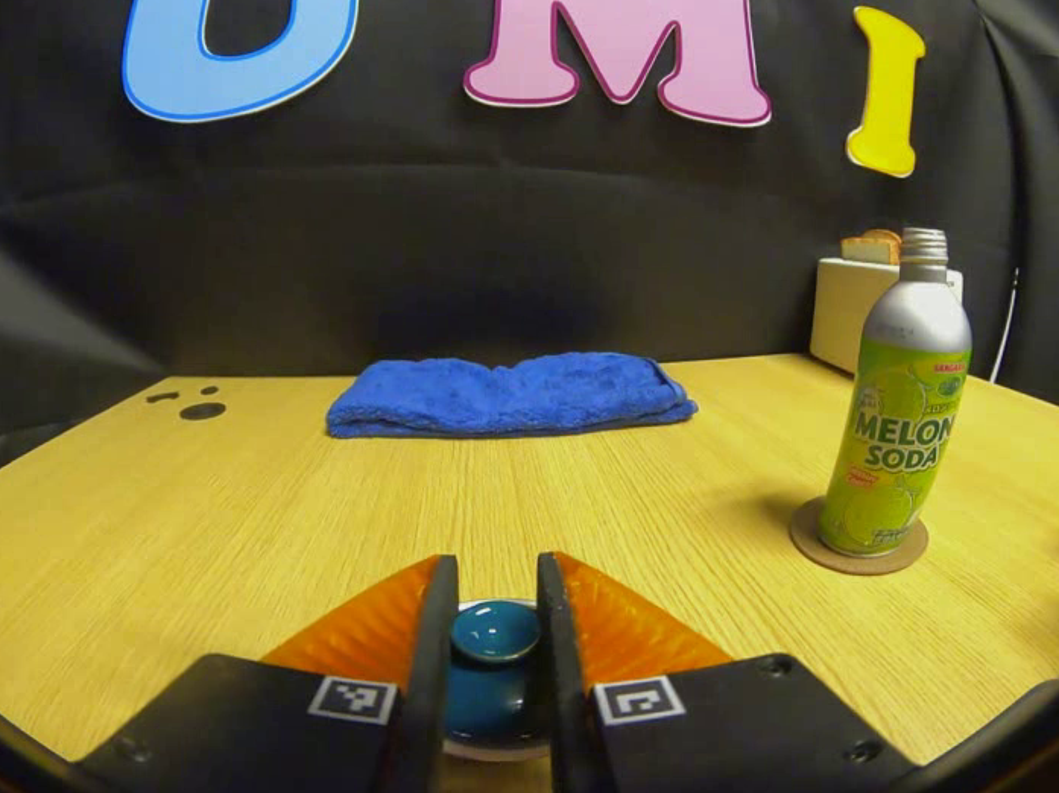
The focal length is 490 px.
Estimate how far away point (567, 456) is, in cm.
37.6
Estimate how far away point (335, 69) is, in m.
0.448
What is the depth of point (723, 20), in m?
0.453
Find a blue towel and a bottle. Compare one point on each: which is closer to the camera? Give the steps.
Blue towel: pixel (591, 391), depth ≈ 46.2 cm
Bottle: pixel (915, 348), depth ≈ 16.8 cm
Comparison: 16.8 < 46.2
Closer: bottle
